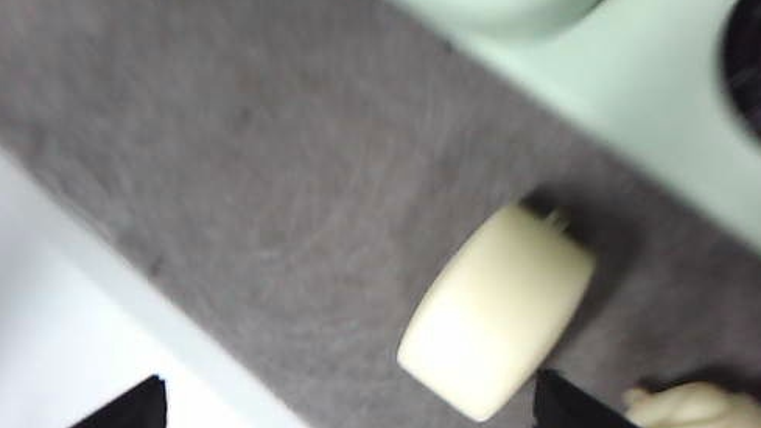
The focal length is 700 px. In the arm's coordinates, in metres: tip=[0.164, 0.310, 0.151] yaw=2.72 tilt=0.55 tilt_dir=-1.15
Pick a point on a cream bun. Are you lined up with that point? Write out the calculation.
Cream bun: at (494, 308)
Spot straight below the gripper: (473, 328)
Gap right in the image: about 0.005 m
Gap up in the image: about 0.006 m
Image right, in the arm's axes = (cos(yaw), sin(yaw)) = (cos(2.72), sin(2.72)) = (-0.912, 0.409)
Image up, in the arm's axes = (-sin(yaw), cos(yaw)) = (-0.409, -0.912)
Move = gap right * image right + gap up * image up = 0.005 * (-0.912, 0.409) + 0.006 * (-0.409, -0.912) = (-0.007, -0.003) m
Goal = tip + move = (0.164, 0.310) + (-0.007, -0.003) = (0.157, 0.307) m
Length of the move = sqrt((-0.007)^2 + (-0.003)^2) = 0.008 m
Lined up (within 0.02 m)? 0.008 < 0.02, so yes
